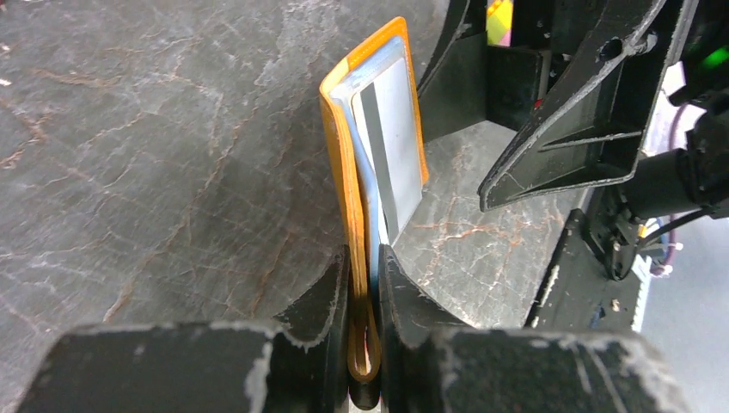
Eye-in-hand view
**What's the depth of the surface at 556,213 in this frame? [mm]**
338 mm, roughly.

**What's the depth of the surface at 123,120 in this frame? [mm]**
169 mm, roughly.

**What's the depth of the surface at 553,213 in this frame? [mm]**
334 mm, roughly.

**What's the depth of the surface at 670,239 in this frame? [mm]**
443 mm, roughly.

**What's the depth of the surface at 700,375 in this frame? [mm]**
407 mm, roughly.

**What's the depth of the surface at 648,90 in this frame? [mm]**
159 mm, roughly.

